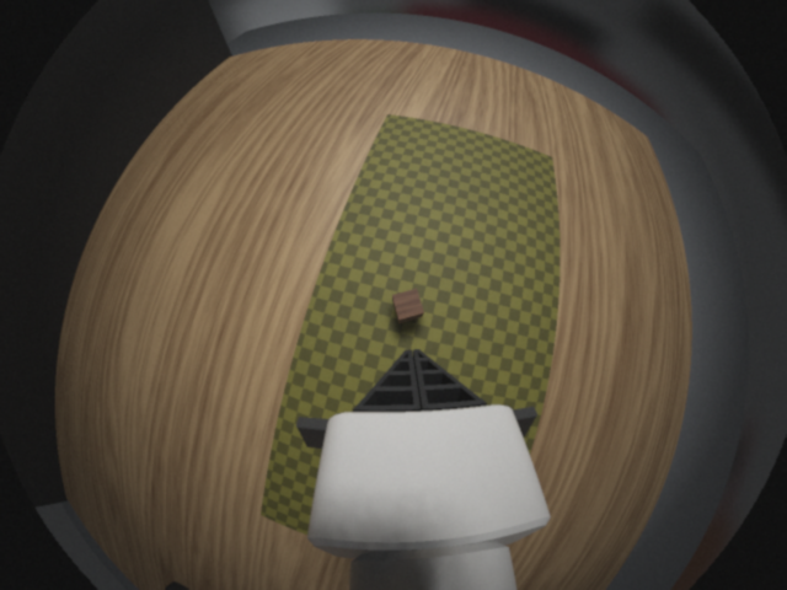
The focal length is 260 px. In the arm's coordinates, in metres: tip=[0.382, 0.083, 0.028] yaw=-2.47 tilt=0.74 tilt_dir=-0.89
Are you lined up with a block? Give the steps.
Block: at (407, 305)
Spot straight below the gripper: (408, 356)
Offset right in the picture: about -0.001 m
Offset up in the picture: about 0.038 m
Picture right, in the arm's axes = (cos(yaw), sin(yaw)) = (cos(-2.47), sin(-2.47)) = (-0.783, -0.622)
Picture up, in the arm's axes = (-sin(yaw), cos(yaw)) = (0.622, -0.783)
Move = offset right * picture right + offset up * picture up = -0.001 * (-0.783, -0.622) + 0.038 * (0.622, -0.783) = (0.024, -0.029) m
New position = tip + move = (0.382, 0.083) + (0.024, -0.029) = (0.406, 0.054) m
Length of the move = sqrt(0.024^2 + (-0.029)^2) = 0.038 m
Lined up (within 0.02 m)? 0.038 >= 0.02, so no
